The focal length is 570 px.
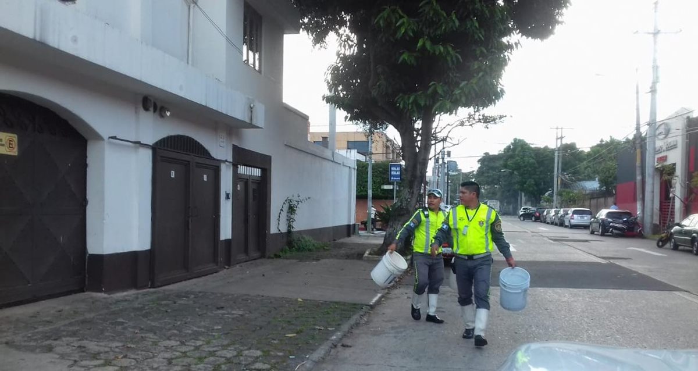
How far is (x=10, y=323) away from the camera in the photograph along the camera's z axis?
255 inches

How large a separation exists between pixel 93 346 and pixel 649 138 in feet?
95.2

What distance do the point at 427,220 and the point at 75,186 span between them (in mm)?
5063

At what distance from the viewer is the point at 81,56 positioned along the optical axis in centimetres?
688

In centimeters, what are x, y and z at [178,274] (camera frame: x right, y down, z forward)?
(-306, 161, 1023)

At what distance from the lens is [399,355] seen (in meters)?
6.01

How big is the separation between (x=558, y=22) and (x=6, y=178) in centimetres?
1282

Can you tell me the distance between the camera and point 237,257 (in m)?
13.1

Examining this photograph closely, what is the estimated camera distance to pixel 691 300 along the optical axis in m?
9.48

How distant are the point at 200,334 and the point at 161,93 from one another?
4322 mm

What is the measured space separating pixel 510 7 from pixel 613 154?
137ft

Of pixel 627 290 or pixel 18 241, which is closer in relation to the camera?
pixel 18 241

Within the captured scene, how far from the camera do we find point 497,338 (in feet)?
22.2

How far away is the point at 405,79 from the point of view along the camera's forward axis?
14.1 metres

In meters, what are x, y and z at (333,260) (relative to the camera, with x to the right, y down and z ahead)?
(-0.39, 1.91, 14.40)

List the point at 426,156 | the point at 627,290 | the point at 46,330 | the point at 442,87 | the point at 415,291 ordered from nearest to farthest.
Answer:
the point at 46,330 < the point at 415,291 < the point at 627,290 < the point at 442,87 < the point at 426,156

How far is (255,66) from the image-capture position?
14094 mm

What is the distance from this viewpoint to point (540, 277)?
12.1m

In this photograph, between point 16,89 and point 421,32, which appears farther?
point 421,32

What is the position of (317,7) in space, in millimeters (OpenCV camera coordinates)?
(-768, -4386, 14031)

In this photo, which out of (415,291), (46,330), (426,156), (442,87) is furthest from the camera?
(426,156)

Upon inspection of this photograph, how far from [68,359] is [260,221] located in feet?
30.8

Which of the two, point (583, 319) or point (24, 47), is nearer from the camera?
point (24, 47)
